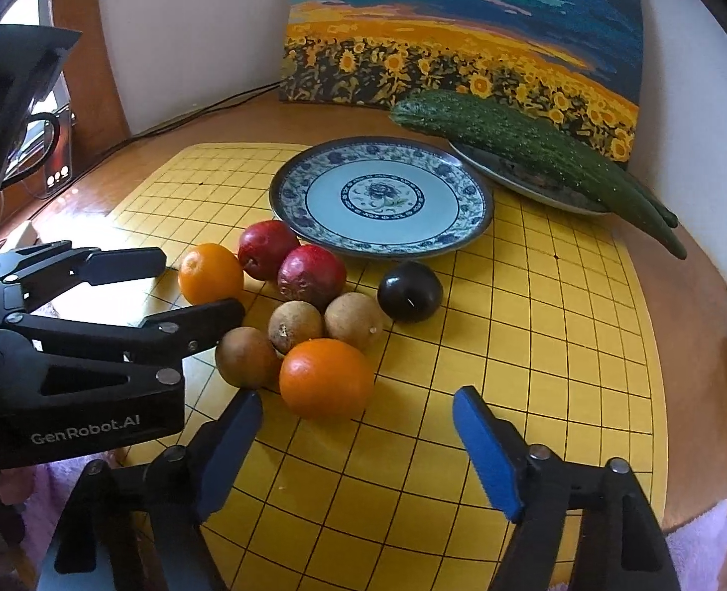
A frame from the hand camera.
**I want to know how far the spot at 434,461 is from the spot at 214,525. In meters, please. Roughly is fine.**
0.09m

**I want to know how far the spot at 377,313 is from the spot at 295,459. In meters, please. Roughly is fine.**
0.07m

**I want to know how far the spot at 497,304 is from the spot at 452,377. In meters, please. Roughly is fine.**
0.05m

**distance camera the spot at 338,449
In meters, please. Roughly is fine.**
0.11m

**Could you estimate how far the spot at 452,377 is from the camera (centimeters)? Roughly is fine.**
13cm

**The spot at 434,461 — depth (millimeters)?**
106mm

